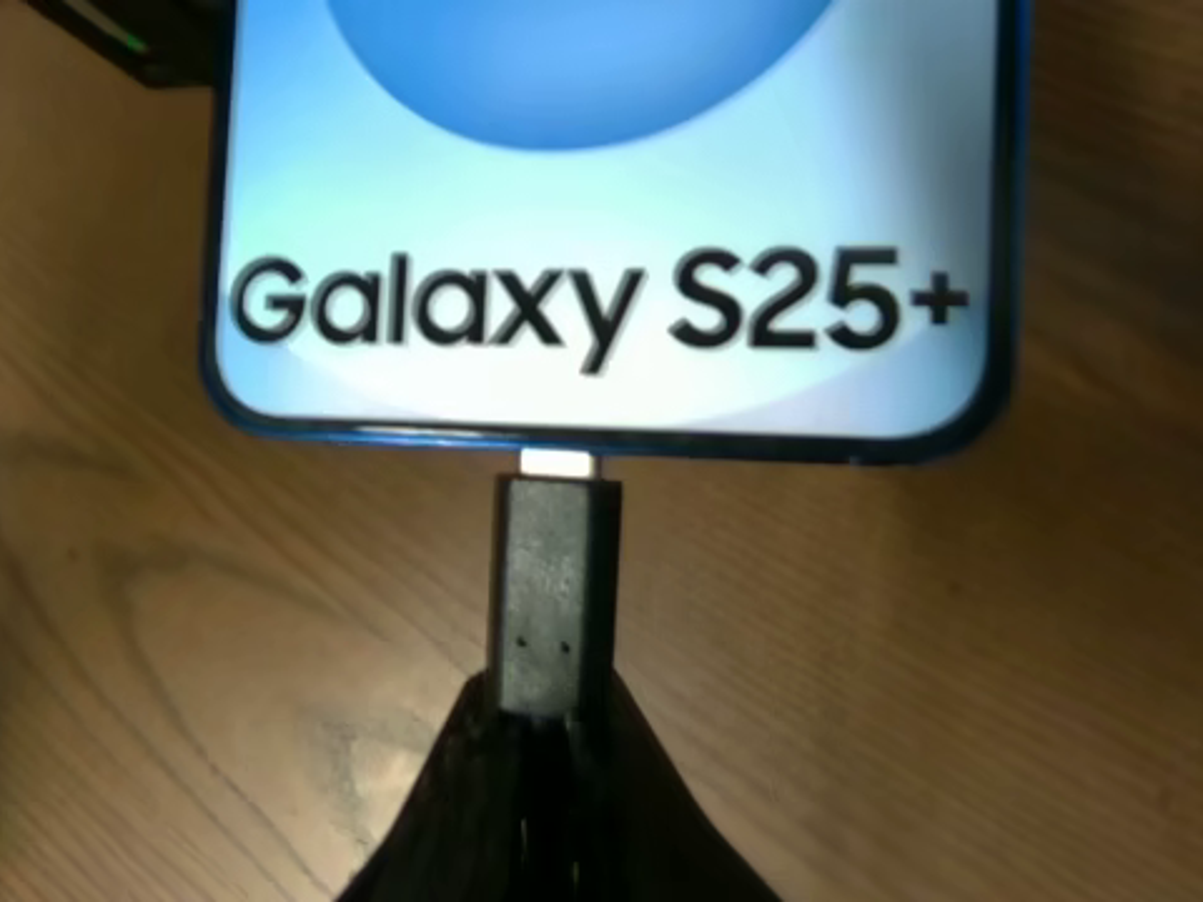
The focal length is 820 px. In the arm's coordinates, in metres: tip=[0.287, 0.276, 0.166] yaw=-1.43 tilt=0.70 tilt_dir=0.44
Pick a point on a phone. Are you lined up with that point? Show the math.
Phone: at (615, 226)
Spot straight below the gripper: (652, 679)
Offset right in the picture ≈ 0.017 m, after correcting for the viewing angle (in raw pixels, the point is left of the landing spot)
Offset up in the picture ≈ 0.047 m
Picture right, in the arm's axes = (cos(yaw), sin(yaw)) = (cos(-1.43), sin(-1.43)) = (0.140, -0.990)
Picture up, in the arm's axes = (-sin(yaw), cos(yaw)) = (0.990, 0.140)
Move = offset right × picture right + offset up × picture up = 0.017 × (0.140, -0.990) + 0.047 × (0.990, 0.140) = (0.049, -0.010) m
Goal = tip + move = (0.287, 0.276) + (0.049, -0.010) = (0.336, 0.266) m
Length of the move = √(0.049² + (-0.010)²) = 0.050 m
Lined up (within 0.02 m)? 0.050 ≥ 0.02, so no
